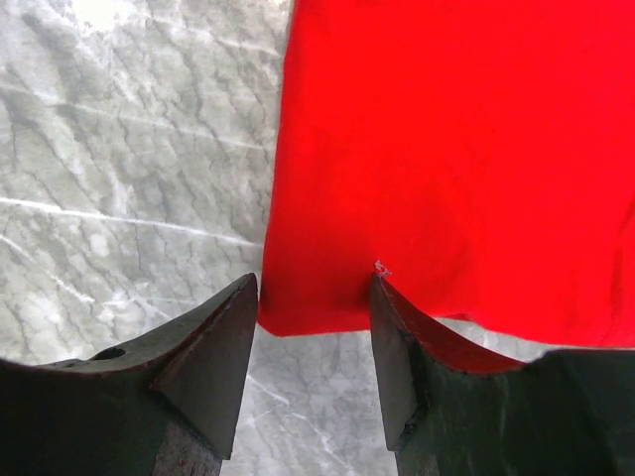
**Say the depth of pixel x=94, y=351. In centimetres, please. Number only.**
17.3

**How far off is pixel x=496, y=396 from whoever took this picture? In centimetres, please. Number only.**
4.5

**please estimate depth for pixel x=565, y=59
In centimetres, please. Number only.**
15.1

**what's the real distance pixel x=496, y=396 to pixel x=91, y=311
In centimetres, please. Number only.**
17.1

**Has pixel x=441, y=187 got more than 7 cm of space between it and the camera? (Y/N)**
Y

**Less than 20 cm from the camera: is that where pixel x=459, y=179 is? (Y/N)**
Y

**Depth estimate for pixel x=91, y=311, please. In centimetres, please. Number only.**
16.6

